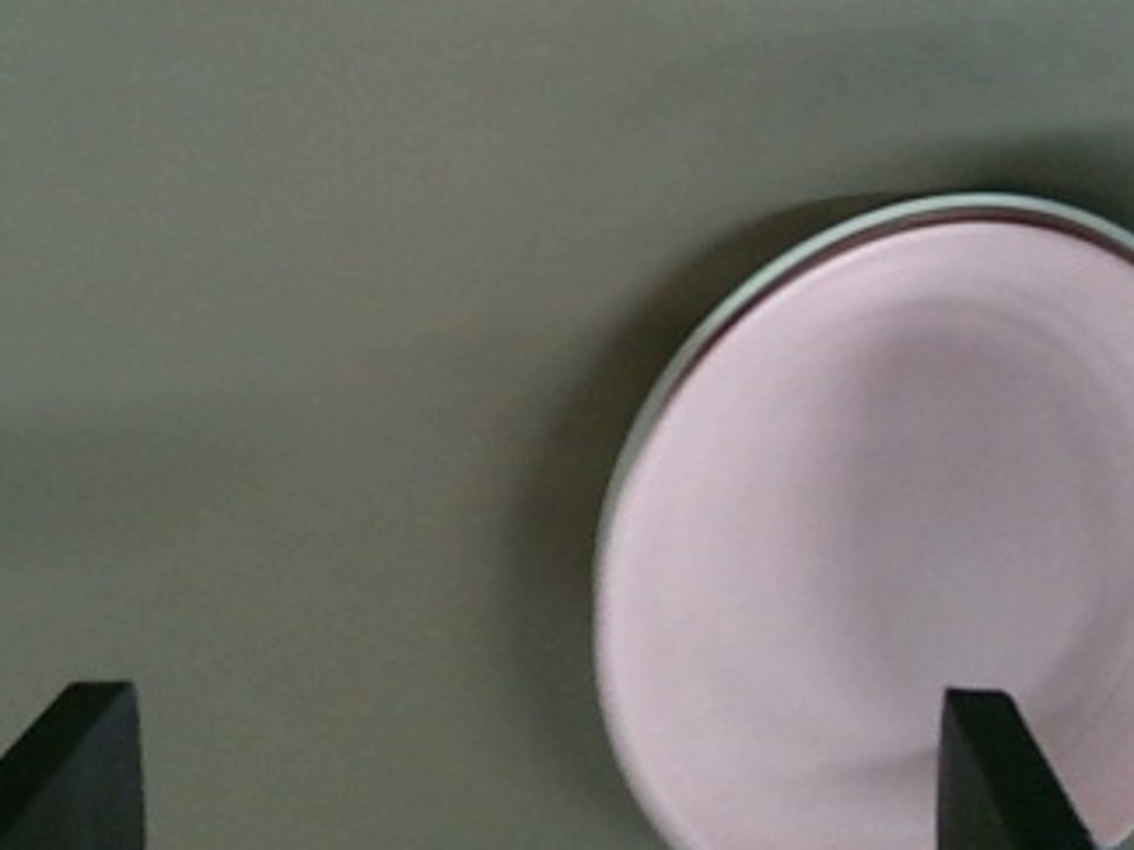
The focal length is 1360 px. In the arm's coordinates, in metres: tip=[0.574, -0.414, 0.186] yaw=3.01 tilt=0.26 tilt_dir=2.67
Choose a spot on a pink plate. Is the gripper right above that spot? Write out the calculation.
Pink plate: pixel (929, 561)
Spot straight below the gripper: (398, 377)
Offset right in the image ≈ 0.140 m
Offset up in the image ≈ -0.061 m
Image right, in the arm's axes = (cos(yaw), sin(yaw)) = (cos(3.01), sin(3.01)) = (-0.991, 0.131)
Image up, in the arm's axes = (-sin(yaw), cos(yaw)) = (-0.131, -0.991)
Move = offset right * image right + offset up * image up = 0.140 * (-0.991, 0.131) + (-0.061) * (-0.131, -0.991) = (-0.131, 0.079) m
New position = tip + move = (0.574, -0.414) + (-0.131, 0.079) = (0.443, -0.335) m
Length of the move = sqrt((-0.131)^2 + 0.079^2) = 0.153 m
Lined up (within 0.02 m)? 0.153 >= 0.02, so no
